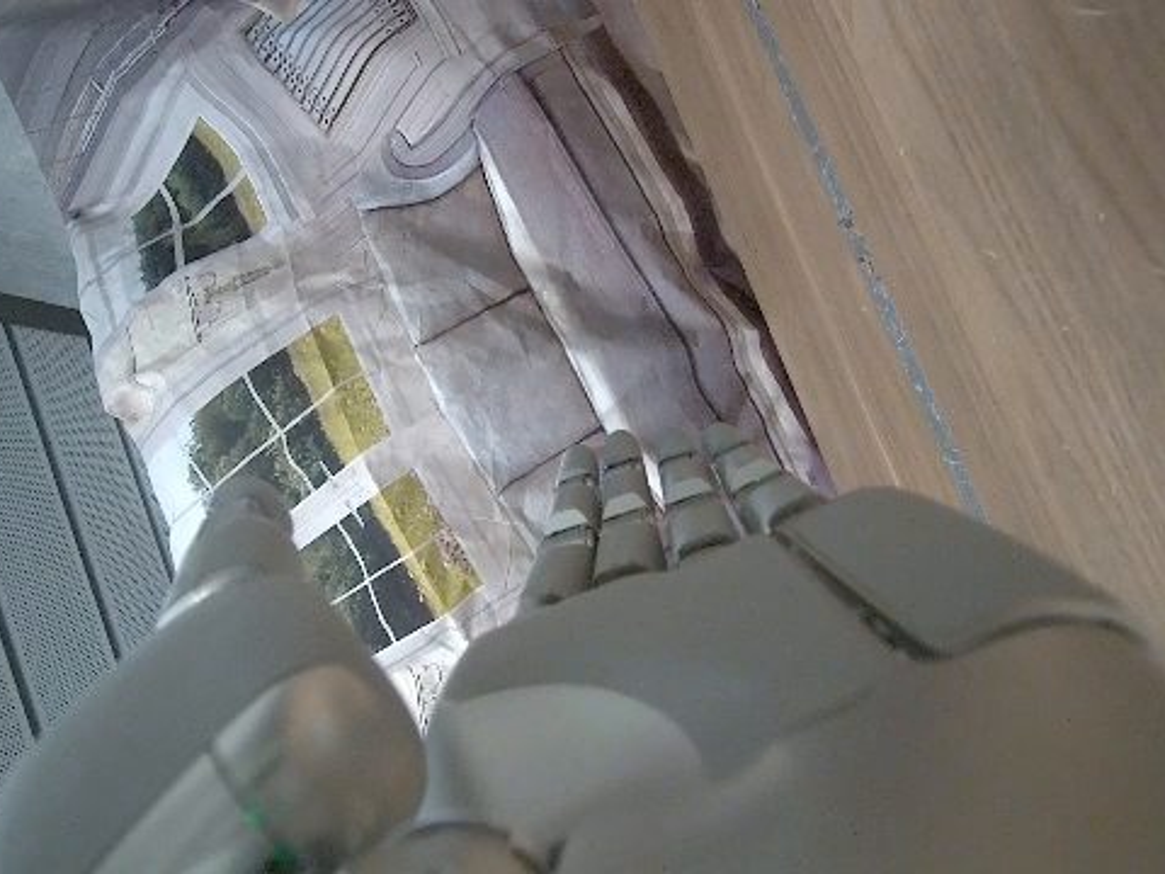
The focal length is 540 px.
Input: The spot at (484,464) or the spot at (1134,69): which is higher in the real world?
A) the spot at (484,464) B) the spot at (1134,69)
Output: A
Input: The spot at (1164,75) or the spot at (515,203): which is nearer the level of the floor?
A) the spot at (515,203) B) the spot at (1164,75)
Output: B
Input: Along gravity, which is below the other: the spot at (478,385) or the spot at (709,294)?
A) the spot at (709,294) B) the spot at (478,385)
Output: A
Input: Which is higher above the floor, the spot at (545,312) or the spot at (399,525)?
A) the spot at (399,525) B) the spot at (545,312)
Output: A
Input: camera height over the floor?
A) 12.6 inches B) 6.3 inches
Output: B
